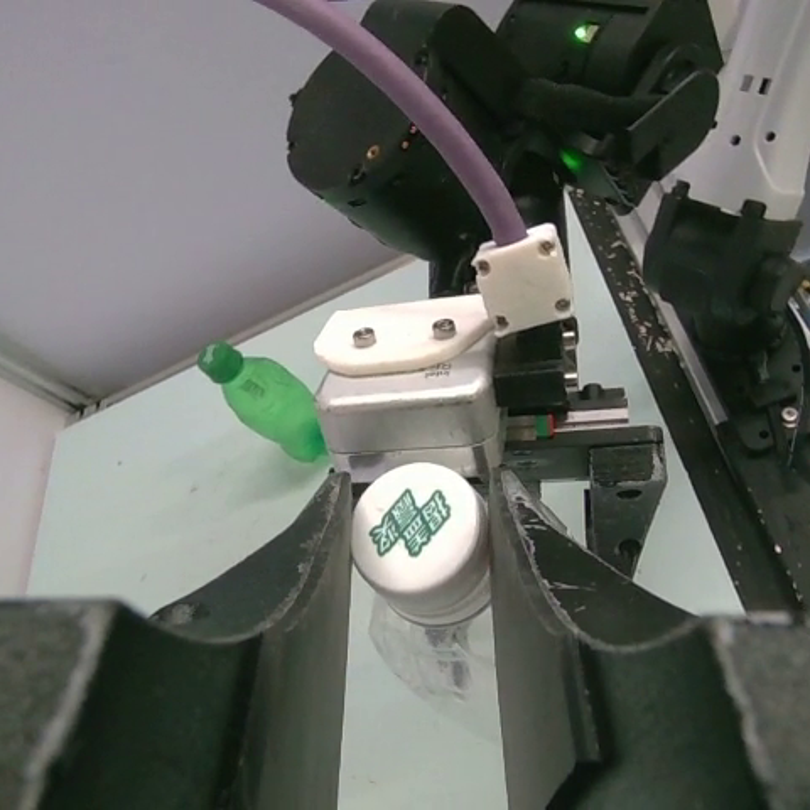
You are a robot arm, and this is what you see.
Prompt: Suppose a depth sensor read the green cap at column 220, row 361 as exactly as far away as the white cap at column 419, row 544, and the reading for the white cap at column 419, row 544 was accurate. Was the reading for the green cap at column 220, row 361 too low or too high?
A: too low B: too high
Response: A

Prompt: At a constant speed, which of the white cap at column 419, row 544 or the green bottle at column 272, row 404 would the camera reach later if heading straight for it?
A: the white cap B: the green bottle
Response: B

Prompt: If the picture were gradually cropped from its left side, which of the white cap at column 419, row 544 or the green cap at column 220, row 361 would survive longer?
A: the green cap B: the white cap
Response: B

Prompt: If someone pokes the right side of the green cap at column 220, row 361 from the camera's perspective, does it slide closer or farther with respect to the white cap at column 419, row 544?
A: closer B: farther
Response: B

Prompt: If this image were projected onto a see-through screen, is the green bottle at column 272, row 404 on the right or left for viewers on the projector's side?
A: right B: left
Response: B

